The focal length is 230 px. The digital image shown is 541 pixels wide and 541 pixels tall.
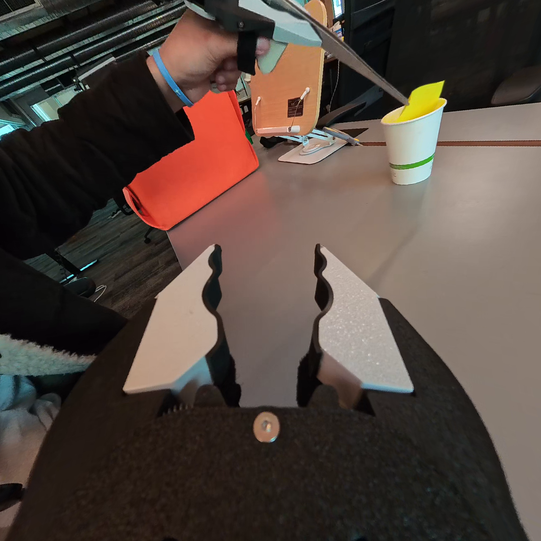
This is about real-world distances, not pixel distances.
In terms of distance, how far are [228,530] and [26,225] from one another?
440 millimetres

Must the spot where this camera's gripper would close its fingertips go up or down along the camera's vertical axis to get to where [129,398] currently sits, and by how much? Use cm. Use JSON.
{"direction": "down", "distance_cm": 4.8}

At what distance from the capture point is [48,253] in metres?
2.63

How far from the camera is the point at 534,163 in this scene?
0.33 m

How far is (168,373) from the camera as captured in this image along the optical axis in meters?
0.06

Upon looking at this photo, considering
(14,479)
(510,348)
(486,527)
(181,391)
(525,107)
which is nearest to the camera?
(486,527)

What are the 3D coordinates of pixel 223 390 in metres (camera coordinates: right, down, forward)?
(-0.054, 0.140, 0.264)

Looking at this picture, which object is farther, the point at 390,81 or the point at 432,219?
the point at 390,81

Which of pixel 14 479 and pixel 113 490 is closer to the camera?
pixel 113 490

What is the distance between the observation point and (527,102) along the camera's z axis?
48.7cm

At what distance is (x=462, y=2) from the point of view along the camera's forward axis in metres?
0.68

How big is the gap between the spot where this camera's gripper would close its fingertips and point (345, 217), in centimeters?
30.9

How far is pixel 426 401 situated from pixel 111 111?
432mm

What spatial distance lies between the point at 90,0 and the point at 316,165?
5294 mm

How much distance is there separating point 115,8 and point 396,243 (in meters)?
7.27

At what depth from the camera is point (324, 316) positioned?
0.08 m

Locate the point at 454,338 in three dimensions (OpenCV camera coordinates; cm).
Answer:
(17.3, 6.3, 21.3)

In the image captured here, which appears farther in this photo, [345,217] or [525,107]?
[525,107]

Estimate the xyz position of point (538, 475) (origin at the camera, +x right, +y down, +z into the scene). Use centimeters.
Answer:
(16.7, 12.8, 14.2)

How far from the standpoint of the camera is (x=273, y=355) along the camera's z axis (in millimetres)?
272

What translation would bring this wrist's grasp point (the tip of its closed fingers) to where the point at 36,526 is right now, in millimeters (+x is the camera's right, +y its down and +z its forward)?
(-41, 60, -112)

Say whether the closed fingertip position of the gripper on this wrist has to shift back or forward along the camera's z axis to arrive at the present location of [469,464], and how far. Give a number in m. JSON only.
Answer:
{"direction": "back", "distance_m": 0.105}

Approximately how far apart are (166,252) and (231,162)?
188.8 centimetres

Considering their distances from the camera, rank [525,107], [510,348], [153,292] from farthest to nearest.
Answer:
[153,292], [525,107], [510,348]

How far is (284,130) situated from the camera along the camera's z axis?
610mm

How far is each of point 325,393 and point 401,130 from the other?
43.1cm

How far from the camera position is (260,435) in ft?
0.17
